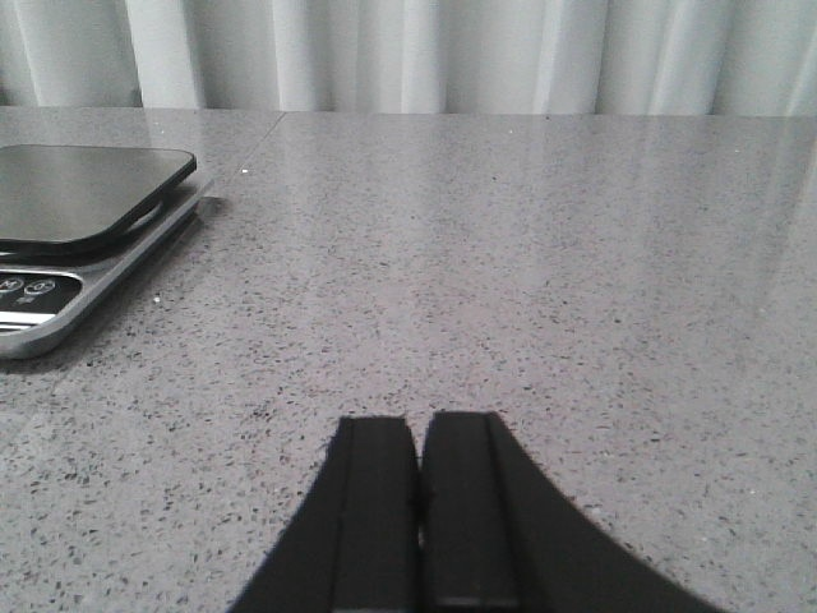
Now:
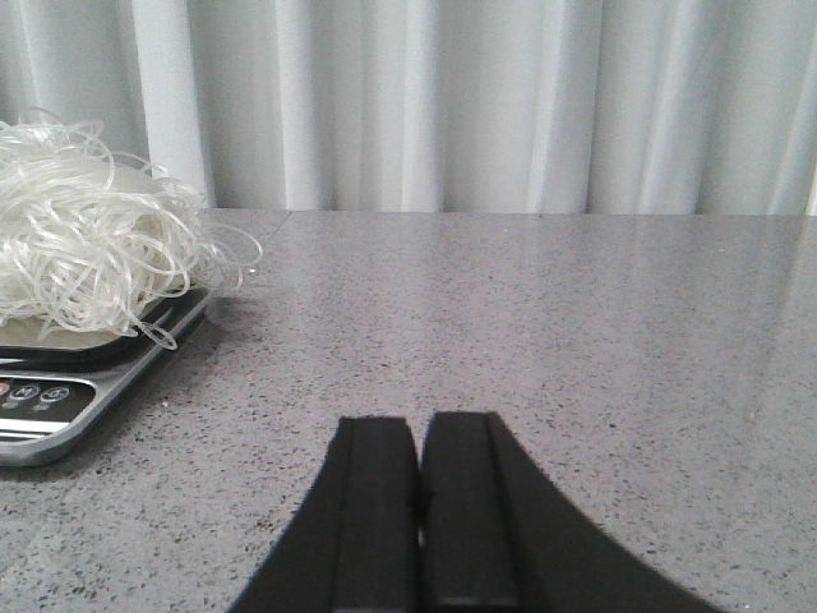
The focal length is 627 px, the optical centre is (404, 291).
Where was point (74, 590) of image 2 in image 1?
[66, 476]
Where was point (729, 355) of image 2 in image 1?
[740, 253]
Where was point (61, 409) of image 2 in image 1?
[47, 301]
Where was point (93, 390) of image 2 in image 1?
[79, 283]
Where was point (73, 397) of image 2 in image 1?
[59, 290]
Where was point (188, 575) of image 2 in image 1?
[183, 462]
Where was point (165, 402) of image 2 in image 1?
[156, 298]
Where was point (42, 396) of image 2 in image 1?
[27, 289]
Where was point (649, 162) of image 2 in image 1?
[664, 58]
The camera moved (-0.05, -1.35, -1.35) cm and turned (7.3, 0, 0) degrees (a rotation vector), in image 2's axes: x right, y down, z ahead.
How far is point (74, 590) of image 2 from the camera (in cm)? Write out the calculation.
Match in image 1: (66, 476)
Lens distortion: small
Without the rotation = (66, 476) rotated by (-7.3, 0, 0) degrees = (50, 567)
Disparity in x = 50 - 74 = -24 px
Pixels from centre = 50 - 404 = -354 px
Depth = (focal length * move right - pixels from centre * move ahead) / disparity = (627 * (-0.05) - (-354) * (-1.35)) / (-24) = (-31.35 - 477.9) / (-24) = -509.25 / (-24) = 21.2 cm
